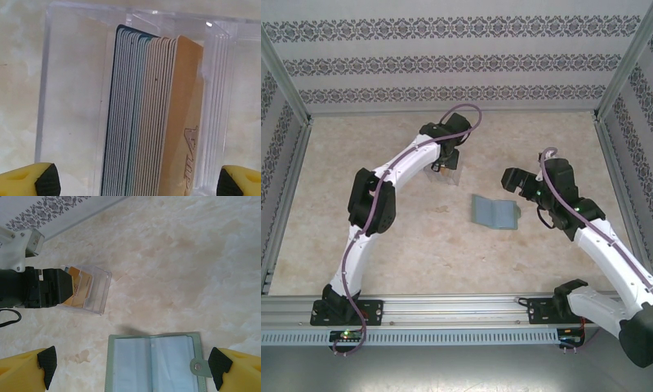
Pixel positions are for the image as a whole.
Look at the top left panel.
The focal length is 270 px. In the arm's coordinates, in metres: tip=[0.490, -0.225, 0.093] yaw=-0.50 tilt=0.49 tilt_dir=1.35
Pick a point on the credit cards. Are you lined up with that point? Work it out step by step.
Credit cards: at (140, 138)
Where the gripper would land: (137, 176)
Offset right in the image ≈ 0.001 m
Offset up in the image ≈ 0.013 m
Image right, in the arm's axes = (cos(yaw), sin(yaw)) = (cos(-0.50), sin(-0.50)) = (0.878, -0.479)
Image up, in the arm's axes = (-sin(yaw), cos(yaw)) = (0.479, 0.878)
Move = offset right * image right + offset up * image up = 0.001 * (0.878, -0.479) + 0.013 * (0.479, 0.878) = (0.007, 0.011) m
Goal = tip + move = (0.490, -0.225) + (0.007, 0.011) = (0.497, -0.214) m
Distance to move = sqrt(0.007^2 + 0.011^2) = 0.013 m
Lined up (within 0.02 m)? 0.013 < 0.02, so yes
